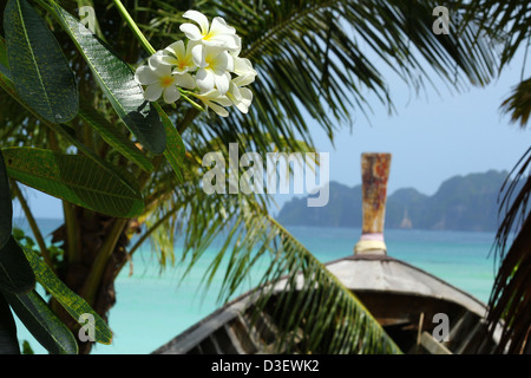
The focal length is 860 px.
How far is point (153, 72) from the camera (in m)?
2.252
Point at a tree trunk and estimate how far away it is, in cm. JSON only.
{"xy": [85, 265], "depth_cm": 402.7}
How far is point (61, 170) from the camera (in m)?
2.325
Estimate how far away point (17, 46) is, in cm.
221.4
